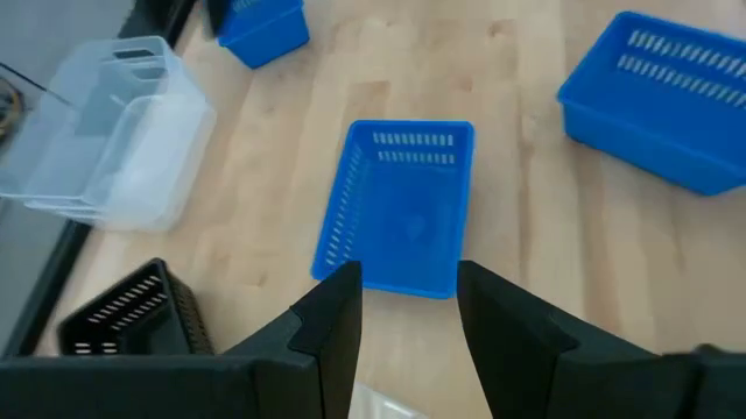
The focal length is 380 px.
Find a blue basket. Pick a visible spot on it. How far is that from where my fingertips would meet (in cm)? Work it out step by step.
Where the fingertips would meet: pixel (411, 279), depth ≈ 11.0 cm
Blue basket: pixel (394, 220), depth ≈ 35.9 cm
Forward = object depth - fingertip depth = 35.9 - 11.0 = 24.9 cm
Right of the fingertips ≈ 0.7 cm
Down from the fingertips ≈ -1.2 cm
Total distance = sqrt(forward^2 + right^2 + down^2) = sqrt(24.9^2 + 0.7^2 + (-1.2)^2) = 24.9 cm
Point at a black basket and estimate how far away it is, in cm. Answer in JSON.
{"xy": [141, 320], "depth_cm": 37.3}
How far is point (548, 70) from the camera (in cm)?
38.9
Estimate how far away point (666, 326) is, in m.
0.274
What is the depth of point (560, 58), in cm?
39.1
